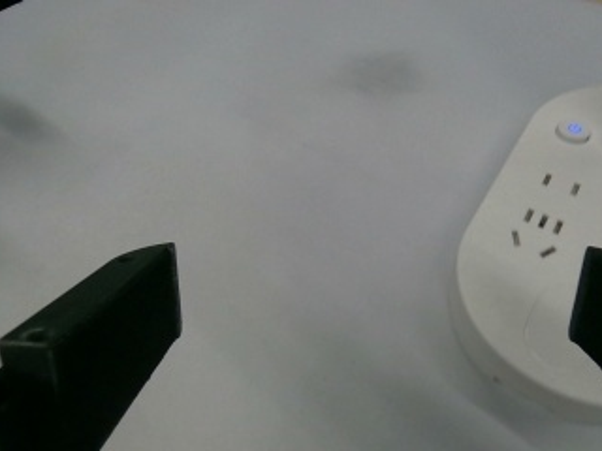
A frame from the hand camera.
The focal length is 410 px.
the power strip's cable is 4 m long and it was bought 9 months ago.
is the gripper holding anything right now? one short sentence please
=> No, the gripper is open and isn't holding anything.
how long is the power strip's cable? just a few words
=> 4 m long
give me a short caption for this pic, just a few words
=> white power strip on a pale surface
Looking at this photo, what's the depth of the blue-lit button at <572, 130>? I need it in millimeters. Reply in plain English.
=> Around 195 millimeters.
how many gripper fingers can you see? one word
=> two
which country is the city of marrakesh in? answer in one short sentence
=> Marrakesh is in Morocco.
